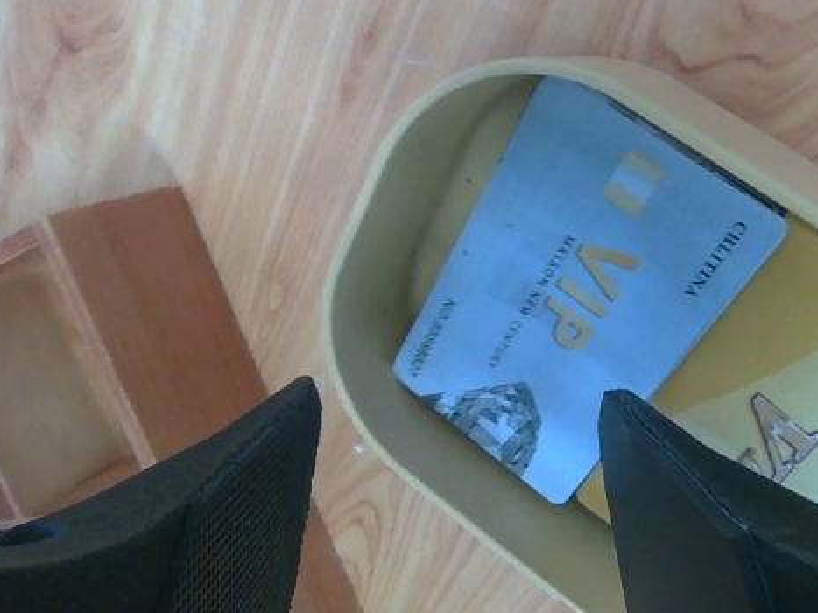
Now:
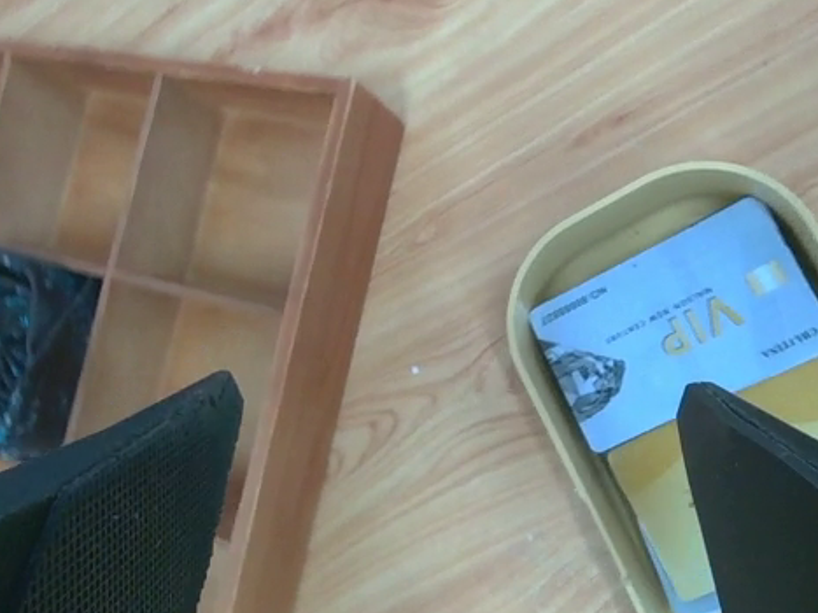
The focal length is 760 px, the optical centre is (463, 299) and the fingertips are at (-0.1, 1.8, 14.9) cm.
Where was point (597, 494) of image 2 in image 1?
[569, 557]
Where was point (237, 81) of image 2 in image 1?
out of view
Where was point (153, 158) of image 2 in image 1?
out of view
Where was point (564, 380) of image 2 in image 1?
[476, 433]
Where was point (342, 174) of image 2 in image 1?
[106, 308]
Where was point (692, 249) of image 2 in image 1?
[519, 193]
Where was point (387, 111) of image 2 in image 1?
[136, 196]
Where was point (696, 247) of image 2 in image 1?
[522, 188]
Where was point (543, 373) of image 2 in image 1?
[450, 435]
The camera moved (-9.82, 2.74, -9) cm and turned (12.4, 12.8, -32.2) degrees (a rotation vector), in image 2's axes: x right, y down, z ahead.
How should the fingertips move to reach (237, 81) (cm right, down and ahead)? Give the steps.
Same point in image 1: out of view, so can't triangulate
Estimated depth ≈ 29.1 cm
Right of the camera = (x - centre x) · depth / focal length = (237 - 463) · 29.1 / 760 = -8.7 cm
Down from the camera = (y - centre y) · depth / focal length = (81 - 299) · 29.1 / 760 = -8.3 cm
Offset = (right, down, depth) - fingertips = (-8.7, -8.3, 29.1) - (-0.1, 1.8, 14.9) = (-8.6, -10.1, 14.2) cm
Between the fingers? no
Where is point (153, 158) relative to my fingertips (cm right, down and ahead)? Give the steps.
Same point in image 1: out of view, so can't triangulate
Estimated depth ≈ 30.5 cm
Right of the camera ≈ -12.6 cm
Down from the camera ≈ -5.7 cm
Offset = (right, down, depth) - fingertips = (-12.6, -5.7, 30.5) - (-0.1, 1.8, 14.9) = (-12.5, -7.5, 15.6) cm
Between the fingers? no
